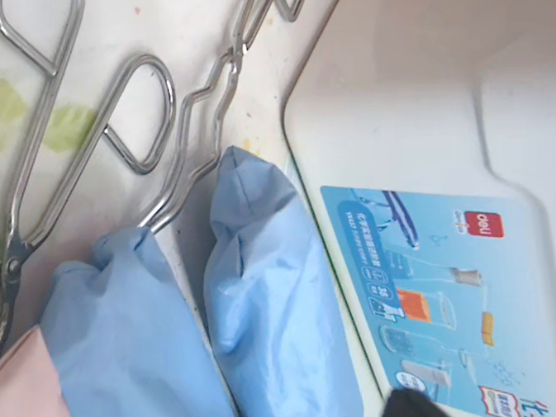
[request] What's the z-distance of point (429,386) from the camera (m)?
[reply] About 0.438 m.
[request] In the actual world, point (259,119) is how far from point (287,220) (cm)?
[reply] About 10.5 cm.
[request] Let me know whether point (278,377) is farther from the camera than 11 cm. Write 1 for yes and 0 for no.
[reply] 1
